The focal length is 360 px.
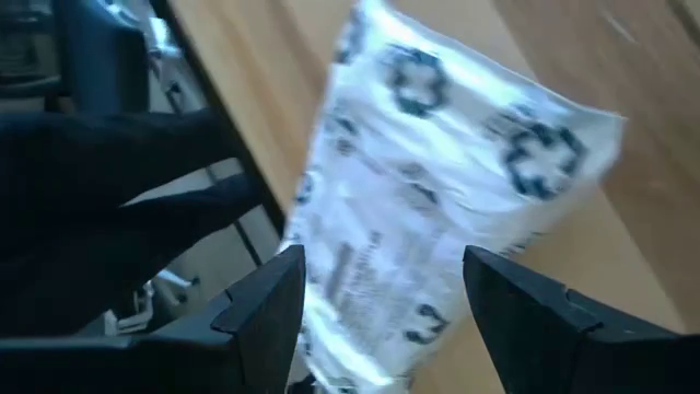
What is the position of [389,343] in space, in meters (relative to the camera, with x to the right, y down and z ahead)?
(0.015, 0.064, 0.155)

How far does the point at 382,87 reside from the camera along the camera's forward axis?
0.434ft

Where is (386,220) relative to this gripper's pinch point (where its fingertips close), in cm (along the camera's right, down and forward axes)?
(0.2, -0.9, 3.3)

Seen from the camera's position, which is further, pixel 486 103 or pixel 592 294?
pixel 592 294

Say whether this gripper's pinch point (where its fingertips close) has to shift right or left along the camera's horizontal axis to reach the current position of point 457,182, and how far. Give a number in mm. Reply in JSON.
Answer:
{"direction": "right", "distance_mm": 23}

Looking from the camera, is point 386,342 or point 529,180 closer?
point 529,180

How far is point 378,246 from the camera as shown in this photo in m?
0.15

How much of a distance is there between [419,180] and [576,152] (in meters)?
0.05

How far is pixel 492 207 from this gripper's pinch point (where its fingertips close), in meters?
0.04

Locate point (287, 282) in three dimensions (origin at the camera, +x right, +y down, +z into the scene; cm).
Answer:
(-1.6, 2.0, 8.3)

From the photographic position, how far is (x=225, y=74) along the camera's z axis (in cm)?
25.3

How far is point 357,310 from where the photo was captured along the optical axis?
165 mm

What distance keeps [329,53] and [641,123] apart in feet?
0.47

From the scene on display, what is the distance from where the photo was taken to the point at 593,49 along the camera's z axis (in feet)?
0.40

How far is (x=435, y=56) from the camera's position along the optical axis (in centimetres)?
11.4

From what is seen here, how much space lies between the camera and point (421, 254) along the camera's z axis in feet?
0.43

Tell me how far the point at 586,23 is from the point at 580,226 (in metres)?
0.07

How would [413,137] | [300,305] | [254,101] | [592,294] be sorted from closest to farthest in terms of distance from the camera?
[300,305] → [413,137] → [592,294] → [254,101]

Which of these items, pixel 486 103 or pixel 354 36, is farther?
pixel 354 36

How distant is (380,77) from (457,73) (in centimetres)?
3.3

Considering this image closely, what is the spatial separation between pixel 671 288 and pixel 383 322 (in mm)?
109

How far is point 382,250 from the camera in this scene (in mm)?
146

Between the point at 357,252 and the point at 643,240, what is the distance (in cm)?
11.0

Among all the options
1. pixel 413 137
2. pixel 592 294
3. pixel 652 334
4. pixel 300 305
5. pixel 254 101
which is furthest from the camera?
pixel 254 101

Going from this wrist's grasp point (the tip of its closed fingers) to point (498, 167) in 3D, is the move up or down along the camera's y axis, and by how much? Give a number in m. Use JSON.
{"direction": "up", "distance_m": 0.027}

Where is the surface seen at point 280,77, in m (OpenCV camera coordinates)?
(-0.047, -0.075, 0.220)

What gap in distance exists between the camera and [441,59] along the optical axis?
0.370 feet
